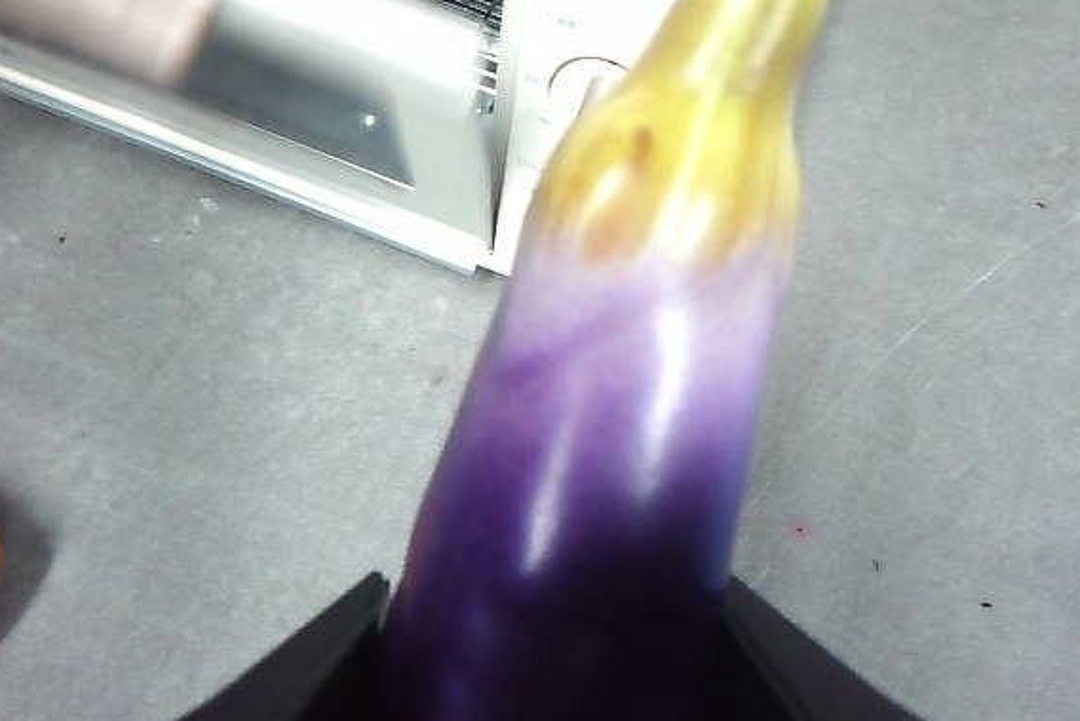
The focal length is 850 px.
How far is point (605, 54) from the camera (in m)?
0.268
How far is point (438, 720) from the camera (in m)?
0.087
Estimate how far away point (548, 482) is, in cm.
8.8
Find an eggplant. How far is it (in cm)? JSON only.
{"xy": [554, 615], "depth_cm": 8.5}
